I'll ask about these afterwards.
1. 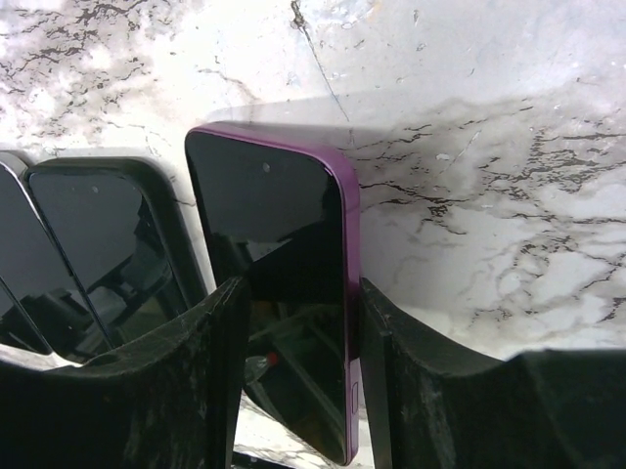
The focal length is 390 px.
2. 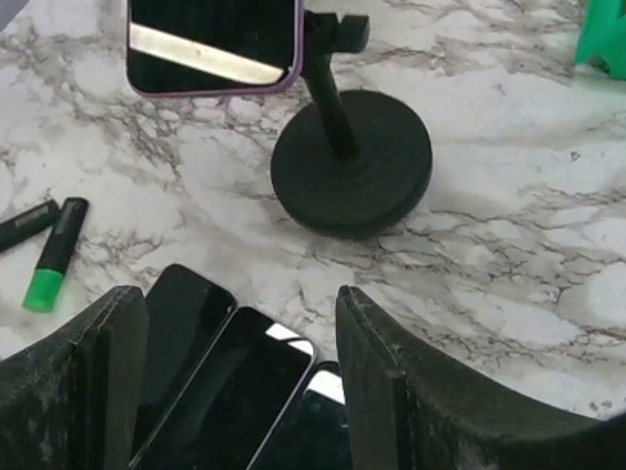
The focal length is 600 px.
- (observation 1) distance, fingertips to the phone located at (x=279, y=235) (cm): 2.6
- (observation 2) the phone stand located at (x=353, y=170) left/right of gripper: right
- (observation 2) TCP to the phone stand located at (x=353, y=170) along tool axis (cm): 20.6
